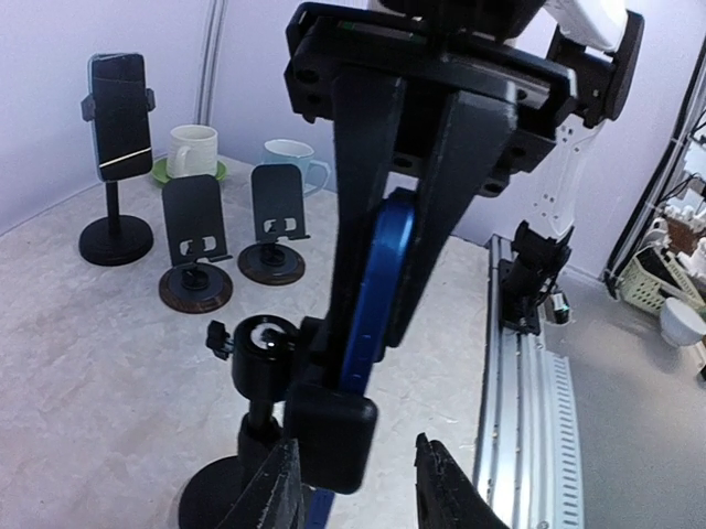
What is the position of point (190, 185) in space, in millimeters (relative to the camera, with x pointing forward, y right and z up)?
(392, -178, 87)

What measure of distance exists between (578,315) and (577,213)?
0.233 meters

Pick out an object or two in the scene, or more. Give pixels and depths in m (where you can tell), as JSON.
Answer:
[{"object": "phone", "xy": [119, 116], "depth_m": 0.352}, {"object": "white cup", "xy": [193, 149], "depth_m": 0.626}, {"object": "blue mug", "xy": [295, 154]}]

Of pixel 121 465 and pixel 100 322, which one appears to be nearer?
pixel 121 465

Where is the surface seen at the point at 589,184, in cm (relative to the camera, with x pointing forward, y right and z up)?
(68.1, 47.7, 16.4)

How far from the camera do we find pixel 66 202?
1.751 ft

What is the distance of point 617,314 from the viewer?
2.134ft

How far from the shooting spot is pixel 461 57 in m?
0.105

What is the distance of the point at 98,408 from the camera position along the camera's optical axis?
28.8cm

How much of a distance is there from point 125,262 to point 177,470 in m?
0.298

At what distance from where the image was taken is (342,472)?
0.325 ft

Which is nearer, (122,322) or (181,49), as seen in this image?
(122,322)

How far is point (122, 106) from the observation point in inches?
13.86

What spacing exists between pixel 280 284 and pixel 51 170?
17.83 inches

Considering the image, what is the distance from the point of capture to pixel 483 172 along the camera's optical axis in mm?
103

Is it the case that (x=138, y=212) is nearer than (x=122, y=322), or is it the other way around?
(x=122, y=322)

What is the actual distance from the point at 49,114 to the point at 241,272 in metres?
0.422

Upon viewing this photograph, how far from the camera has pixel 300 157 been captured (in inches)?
23.29
